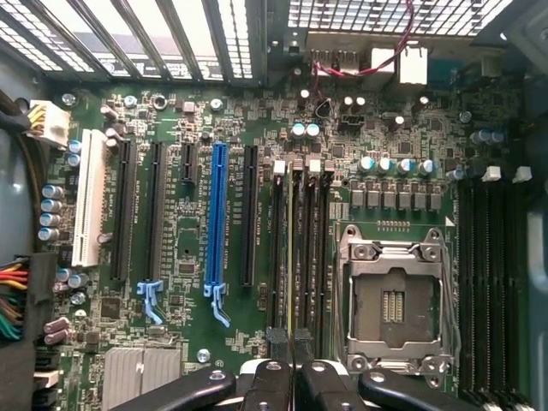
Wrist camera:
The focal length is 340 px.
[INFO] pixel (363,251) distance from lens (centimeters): 21.7
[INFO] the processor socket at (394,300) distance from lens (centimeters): 21.9
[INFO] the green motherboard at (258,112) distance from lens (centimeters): 23.0
